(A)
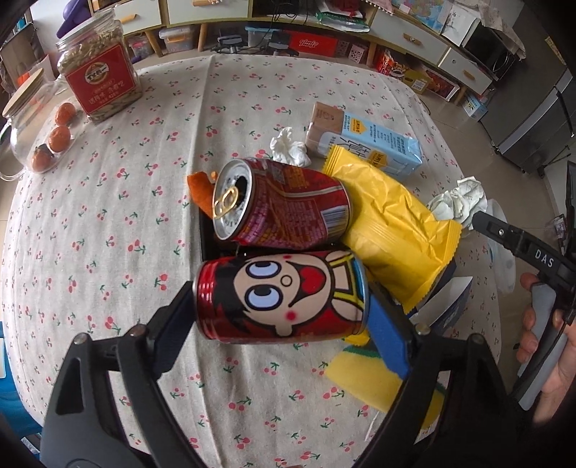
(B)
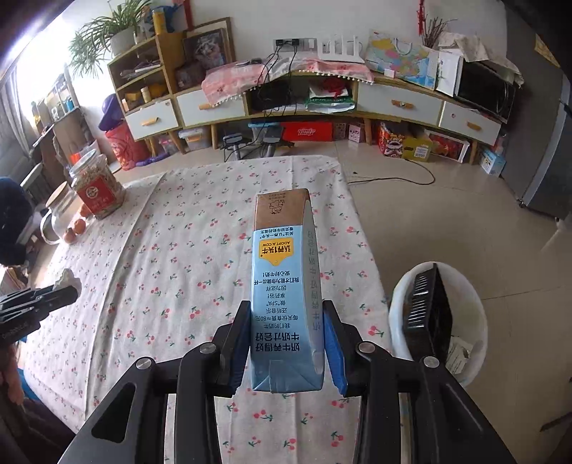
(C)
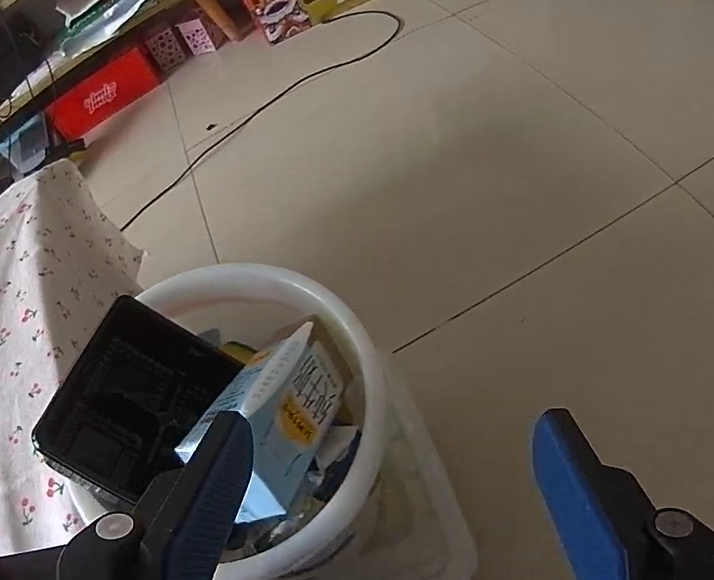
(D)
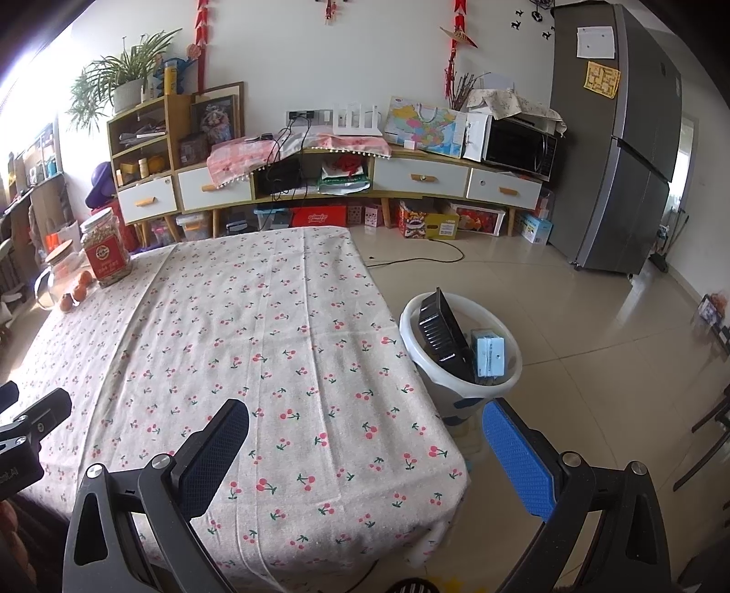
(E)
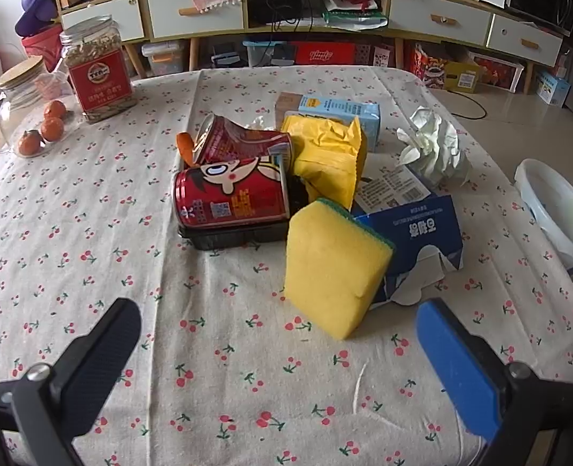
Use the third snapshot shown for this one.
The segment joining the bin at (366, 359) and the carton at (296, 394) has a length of 4.0 cm.
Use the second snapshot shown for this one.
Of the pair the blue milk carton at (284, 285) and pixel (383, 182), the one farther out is pixel (383, 182).
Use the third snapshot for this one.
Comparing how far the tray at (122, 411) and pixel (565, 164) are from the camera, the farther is pixel (565, 164).
